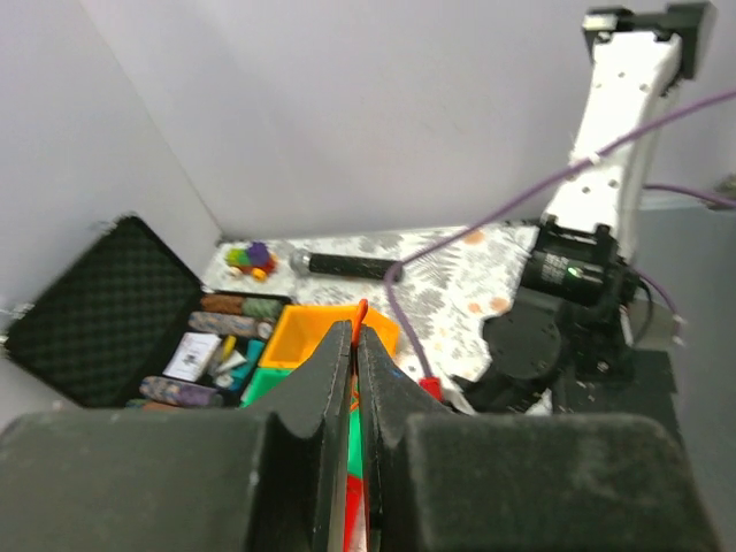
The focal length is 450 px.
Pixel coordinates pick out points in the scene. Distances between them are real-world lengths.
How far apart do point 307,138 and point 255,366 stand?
43.4 cm

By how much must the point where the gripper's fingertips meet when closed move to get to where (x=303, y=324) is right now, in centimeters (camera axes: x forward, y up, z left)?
(59.6, -5.6, 9.1)

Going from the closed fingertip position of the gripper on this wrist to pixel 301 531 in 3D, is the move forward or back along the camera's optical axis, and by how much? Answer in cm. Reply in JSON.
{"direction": "back", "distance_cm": 10.0}

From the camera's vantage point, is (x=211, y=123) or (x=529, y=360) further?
(x=211, y=123)

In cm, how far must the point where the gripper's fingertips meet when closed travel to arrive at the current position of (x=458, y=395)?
28.9

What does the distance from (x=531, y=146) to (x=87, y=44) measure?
0.787m

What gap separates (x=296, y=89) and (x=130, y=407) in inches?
23.87

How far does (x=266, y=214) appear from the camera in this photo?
1026 mm

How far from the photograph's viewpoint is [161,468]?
0.103 ft

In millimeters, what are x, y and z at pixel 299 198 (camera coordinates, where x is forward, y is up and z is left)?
(972, 176, 128)

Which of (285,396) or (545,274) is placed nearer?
(285,396)

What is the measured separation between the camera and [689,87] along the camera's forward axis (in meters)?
0.655

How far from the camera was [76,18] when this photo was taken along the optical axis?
751mm

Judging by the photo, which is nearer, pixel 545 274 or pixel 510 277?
pixel 545 274

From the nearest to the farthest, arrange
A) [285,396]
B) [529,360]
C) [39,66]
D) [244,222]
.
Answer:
[285,396] < [529,360] < [39,66] < [244,222]

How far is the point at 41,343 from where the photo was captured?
2.144 ft

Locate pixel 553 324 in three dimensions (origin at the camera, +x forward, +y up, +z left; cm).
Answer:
(35.0, -3.5, -15.2)

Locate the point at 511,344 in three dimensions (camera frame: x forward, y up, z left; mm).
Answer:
(362, -52, -122)

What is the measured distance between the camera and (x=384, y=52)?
715mm

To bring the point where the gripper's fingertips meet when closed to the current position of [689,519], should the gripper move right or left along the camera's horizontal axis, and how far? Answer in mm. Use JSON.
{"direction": "right", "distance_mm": 23}

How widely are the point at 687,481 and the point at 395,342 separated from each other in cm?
66.8

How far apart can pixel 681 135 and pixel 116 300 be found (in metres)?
0.968

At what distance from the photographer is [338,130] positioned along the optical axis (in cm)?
83.5

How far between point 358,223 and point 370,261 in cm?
18.1

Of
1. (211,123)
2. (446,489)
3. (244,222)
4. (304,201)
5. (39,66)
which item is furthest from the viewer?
(244,222)

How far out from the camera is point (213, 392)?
69.8 centimetres

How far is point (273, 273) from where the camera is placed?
0.939m
